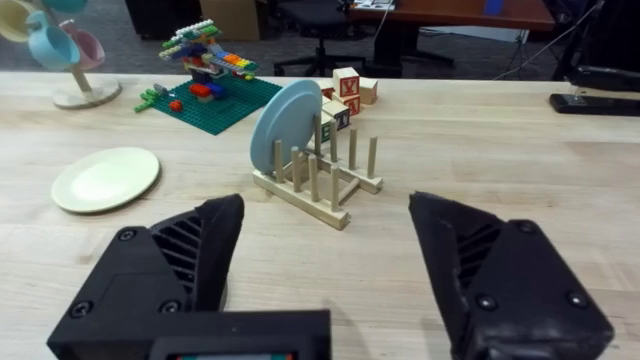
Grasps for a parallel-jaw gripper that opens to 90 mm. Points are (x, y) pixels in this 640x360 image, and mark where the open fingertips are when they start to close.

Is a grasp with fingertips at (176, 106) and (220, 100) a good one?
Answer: No

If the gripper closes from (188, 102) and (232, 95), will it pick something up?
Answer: Yes

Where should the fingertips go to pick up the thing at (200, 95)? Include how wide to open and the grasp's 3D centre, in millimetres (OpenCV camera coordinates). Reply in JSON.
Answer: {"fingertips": [[184, 98], [235, 96]], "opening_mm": 79, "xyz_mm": [-181, -122, 578]}

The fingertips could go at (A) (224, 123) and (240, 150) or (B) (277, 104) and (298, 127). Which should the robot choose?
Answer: B

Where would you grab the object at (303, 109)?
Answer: [[308, 188], [361, 147]]

